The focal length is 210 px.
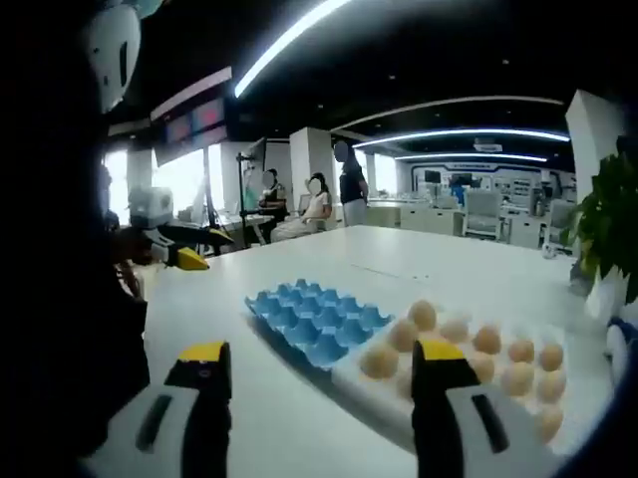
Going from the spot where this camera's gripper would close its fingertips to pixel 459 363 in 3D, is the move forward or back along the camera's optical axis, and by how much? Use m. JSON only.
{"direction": "back", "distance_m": 0.057}

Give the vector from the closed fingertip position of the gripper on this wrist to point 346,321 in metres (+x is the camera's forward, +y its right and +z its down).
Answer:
(0.156, 0.024, 0.053)

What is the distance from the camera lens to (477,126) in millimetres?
3297

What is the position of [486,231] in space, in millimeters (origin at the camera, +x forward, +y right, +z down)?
(1937, 1982, -165)

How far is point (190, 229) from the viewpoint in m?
0.322

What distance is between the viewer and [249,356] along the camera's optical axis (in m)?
0.258

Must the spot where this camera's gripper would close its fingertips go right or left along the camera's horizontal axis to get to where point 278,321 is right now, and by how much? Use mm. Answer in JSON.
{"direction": "left", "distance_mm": 79}

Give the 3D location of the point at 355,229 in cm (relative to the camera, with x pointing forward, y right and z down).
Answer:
(117.1, 19.0, -8.9)

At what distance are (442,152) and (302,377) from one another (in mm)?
6844

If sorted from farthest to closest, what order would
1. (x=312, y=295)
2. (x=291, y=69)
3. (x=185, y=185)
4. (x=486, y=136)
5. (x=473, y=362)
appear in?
(x=486, y=136) > (x=185, y=185) > (x=291, y=69) > (x=312, y=295) > (x=473, y=362)

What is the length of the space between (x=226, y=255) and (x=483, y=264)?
3.117 feet

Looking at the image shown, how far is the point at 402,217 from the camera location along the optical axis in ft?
9.190

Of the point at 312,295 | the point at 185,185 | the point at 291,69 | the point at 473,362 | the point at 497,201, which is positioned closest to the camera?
the point at 473,362

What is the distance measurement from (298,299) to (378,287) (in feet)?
0.618

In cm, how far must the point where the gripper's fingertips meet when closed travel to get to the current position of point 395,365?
11.0

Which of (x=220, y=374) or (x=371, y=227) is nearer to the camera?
(x=220, y=374)

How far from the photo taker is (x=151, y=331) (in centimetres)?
28.6

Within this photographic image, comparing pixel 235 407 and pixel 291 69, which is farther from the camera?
pixel 291 69

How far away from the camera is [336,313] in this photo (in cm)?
31.0

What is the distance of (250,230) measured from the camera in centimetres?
253.8

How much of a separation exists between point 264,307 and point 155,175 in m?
4.487

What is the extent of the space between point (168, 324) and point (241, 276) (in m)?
0.274

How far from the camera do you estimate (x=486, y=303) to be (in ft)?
1.028

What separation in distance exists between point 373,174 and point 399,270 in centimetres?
554.1

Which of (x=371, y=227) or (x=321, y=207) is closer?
(x=371, y=227)

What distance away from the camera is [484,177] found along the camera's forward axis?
4.467m

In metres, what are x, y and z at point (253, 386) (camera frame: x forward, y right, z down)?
(0.202, -0.083, 0.172)
